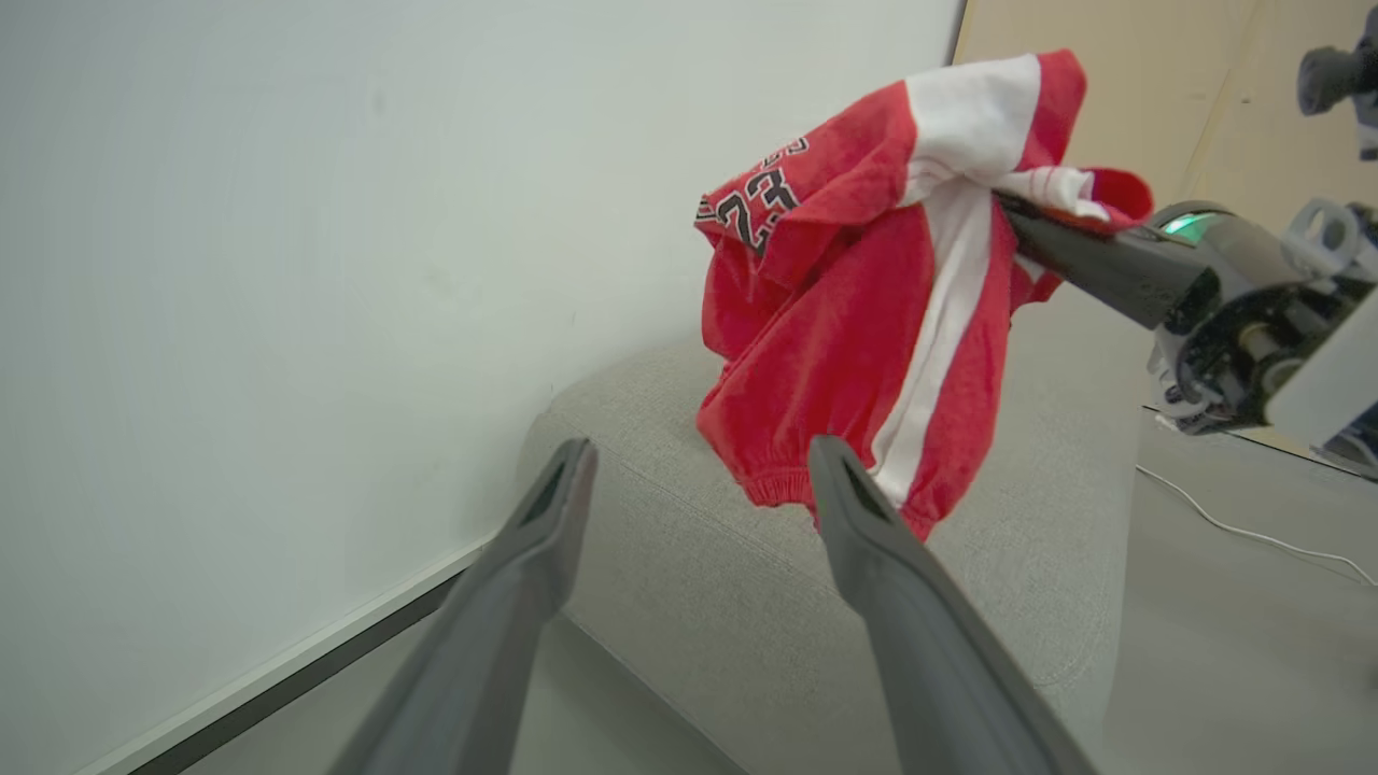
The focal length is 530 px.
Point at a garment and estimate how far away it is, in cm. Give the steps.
Pixel: (873, 281)
Edge pixels: (749, 169), (1005, 340)
Apparent span = sqrt((1005 - 749)**2 + (340 - 169)**2) = 308 px
Actual span ~ 11.3 cm
Distance from the camera = focal length * actual span / apparent span = 530 * 11.3 / 308 = 19.4 cm
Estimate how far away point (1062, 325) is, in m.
0.727
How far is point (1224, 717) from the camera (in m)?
0.613
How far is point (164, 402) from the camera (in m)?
0.415
